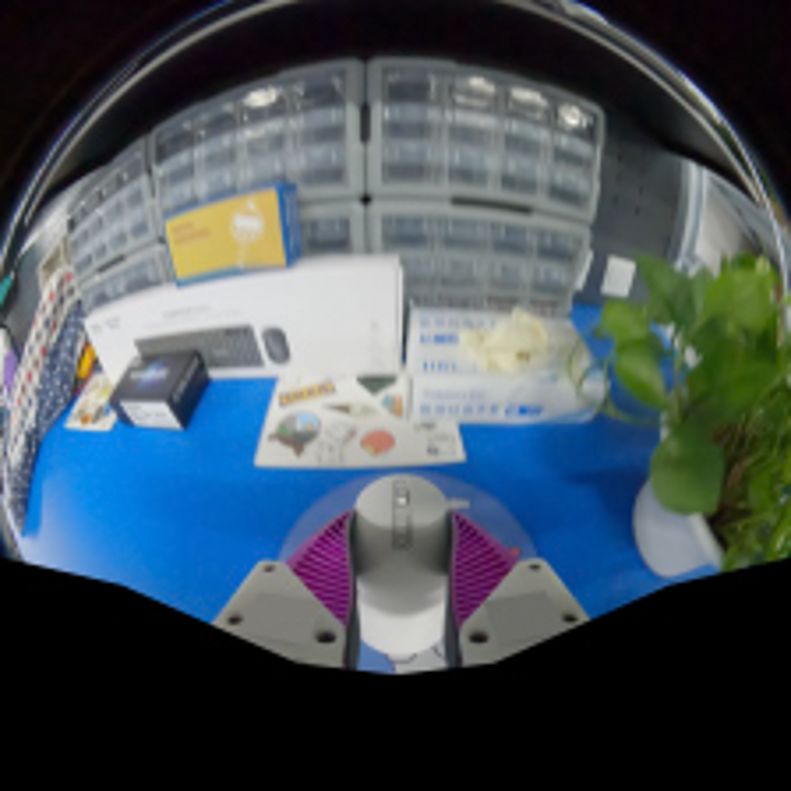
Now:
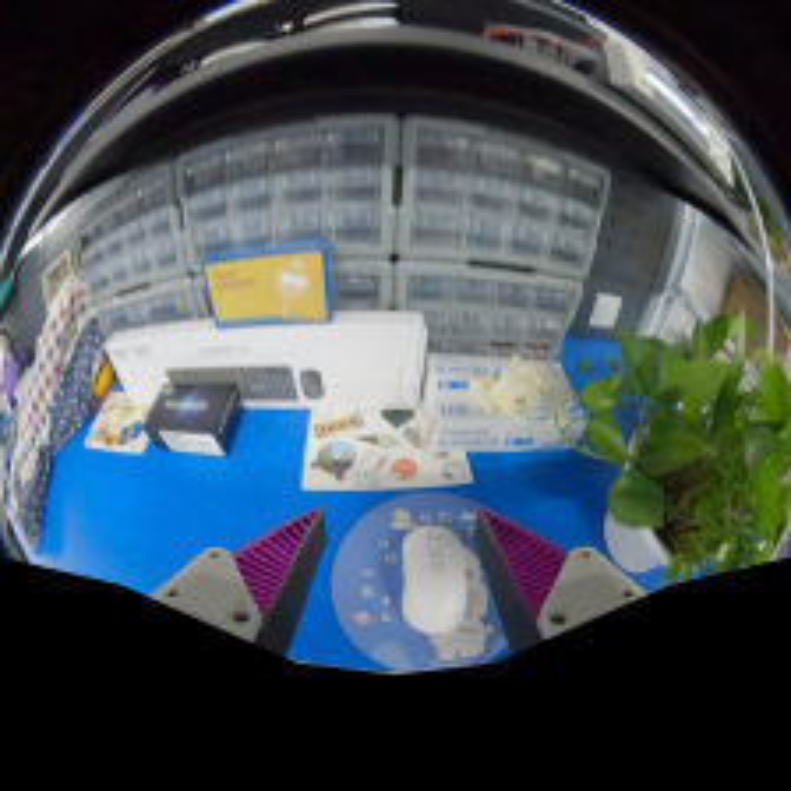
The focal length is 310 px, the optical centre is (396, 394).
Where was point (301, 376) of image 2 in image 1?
[264, 336]
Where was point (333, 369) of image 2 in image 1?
[299, 325]
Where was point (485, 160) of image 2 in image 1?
[461, 94]
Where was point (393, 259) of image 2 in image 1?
[365, 200]
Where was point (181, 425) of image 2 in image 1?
[141, 395]
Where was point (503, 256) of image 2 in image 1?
[492, 192]
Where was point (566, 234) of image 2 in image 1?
[564, 171]
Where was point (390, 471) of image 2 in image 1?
[360, 445]
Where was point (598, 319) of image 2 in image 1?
[611, 287]
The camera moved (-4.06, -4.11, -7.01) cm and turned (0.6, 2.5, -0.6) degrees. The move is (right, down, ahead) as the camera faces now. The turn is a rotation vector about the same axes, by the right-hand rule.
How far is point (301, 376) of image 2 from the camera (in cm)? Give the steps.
Same point in image 1: (264, 336)
Lens distortion: too large to triangulate
Depth by eye ≈ 39.4 cm
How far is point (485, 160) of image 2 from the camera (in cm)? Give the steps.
Same point in image 1: (461, 94)
Lens distortion: too large to triangulate
Depth by eye ≈ 26.3 cm
